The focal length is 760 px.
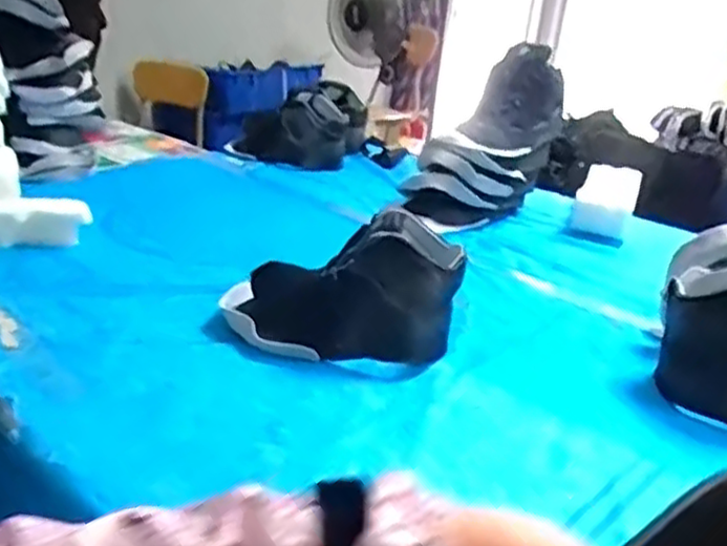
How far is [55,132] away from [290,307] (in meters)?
0.963

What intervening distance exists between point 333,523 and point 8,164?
4.233 ft

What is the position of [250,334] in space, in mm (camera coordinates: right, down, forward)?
(-127, 69, 838)

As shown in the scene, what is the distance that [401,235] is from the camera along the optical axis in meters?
0.810

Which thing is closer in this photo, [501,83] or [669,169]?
[501,83]

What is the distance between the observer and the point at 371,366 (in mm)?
808

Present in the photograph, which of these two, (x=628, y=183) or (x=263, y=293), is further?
(x=628, y=183)

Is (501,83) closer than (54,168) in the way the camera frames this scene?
Yes

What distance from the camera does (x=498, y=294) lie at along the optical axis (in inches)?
40.07

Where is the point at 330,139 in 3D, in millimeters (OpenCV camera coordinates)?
(-68, -274, 1562)

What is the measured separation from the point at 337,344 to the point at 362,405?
0.075m

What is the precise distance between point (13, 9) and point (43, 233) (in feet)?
1.543

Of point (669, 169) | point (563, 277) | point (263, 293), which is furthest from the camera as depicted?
point (669, 169)

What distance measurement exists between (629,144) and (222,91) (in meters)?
1.465

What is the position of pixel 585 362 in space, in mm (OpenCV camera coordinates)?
(252, 102, 873)

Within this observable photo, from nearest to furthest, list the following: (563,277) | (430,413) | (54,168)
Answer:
(430,413) → (563,277) → (54,168)

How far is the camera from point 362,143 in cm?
164.7

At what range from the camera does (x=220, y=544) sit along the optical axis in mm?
242

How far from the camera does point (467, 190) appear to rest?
51.23 inches

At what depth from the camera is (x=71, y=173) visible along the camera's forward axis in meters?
1.492

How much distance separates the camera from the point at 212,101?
2870 mm

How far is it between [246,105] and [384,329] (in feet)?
7.352

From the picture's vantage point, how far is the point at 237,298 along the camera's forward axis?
36.54 inches
